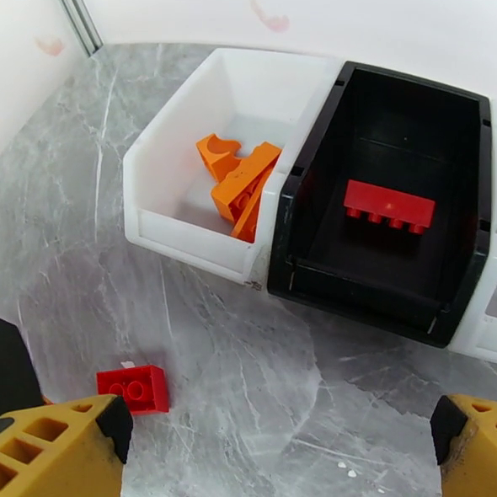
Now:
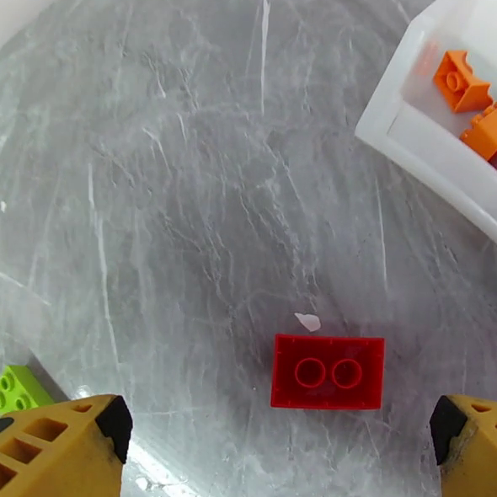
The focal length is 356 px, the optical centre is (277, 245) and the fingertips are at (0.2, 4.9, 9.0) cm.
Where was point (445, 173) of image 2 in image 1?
[176, 246]
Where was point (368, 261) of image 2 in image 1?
[157, 319]
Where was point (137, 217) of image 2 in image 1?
[42, 325]
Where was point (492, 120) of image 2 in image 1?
[225, 185]
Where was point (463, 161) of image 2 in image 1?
[182, 233]
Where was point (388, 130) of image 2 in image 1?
[139, 232]
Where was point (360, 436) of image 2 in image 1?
[174, 438]
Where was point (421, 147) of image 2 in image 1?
[158, 235]
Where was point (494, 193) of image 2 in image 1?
[210, 246]
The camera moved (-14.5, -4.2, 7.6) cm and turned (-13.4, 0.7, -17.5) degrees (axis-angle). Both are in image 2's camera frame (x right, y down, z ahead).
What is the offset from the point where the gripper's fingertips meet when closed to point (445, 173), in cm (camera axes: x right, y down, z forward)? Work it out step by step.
Match in image 1: (176, 246)
Lens distortion: too large to triangulate
Depth: about 15.5 cm
Right of the camera: about 8.1 cm
Down from the camera: about -3.5 cm
Offset = (right, down, depth) - fingertips = (8.1, -3.5, 15.5) - (0.2, 4.9, 9.0) = (7.9, -8.4, 6.5) cm
If I closed now, would that point be between the fingertips? no
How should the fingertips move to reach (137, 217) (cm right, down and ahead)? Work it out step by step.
Match in image 1: (42, 325)
Lens distortion: too large to triangulate
Depth: about 18.6 cm
Right of the camera: about -7.8 cm
Down from the camera: about -1.6 cm
Offset = (right, down, depth) - fingertips = (-7.8, -1.6, 18.6) - (0.2, 4.9, 9.0) = (-8.0, -6.5, 9.6) cm
If I closed now, would that point be between the fingertips? no
